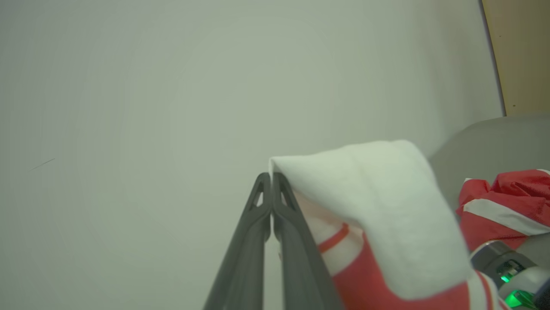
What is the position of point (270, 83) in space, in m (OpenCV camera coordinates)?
(-0.009, -0.169, 0.536)

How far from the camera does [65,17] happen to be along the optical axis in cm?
36.9

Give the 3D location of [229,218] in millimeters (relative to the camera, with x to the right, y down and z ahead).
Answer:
(-99, 154, 469)

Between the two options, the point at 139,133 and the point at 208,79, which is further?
the point at 208,79

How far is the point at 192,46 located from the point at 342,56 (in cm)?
41.0

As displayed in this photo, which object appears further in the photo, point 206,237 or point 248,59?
point 248,59

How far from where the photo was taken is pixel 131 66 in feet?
1.385

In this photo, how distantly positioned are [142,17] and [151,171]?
326mm

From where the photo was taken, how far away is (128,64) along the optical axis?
1.376 ft

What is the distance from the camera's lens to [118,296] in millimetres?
413

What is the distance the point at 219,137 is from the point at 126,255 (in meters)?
0.315

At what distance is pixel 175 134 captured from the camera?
466 millimetres

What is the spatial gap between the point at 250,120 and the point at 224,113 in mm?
63

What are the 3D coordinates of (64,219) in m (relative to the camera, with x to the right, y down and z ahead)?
(-0.391, 0.129, 0.374)

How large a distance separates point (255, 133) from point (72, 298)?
498mm

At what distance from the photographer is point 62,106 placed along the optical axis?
0.369 meters

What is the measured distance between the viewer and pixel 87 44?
15.23 inches

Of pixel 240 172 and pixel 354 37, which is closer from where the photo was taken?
pixel 240 172

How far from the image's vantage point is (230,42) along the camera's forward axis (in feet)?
1.681

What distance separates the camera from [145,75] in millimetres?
435

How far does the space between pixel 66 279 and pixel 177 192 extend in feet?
0.849
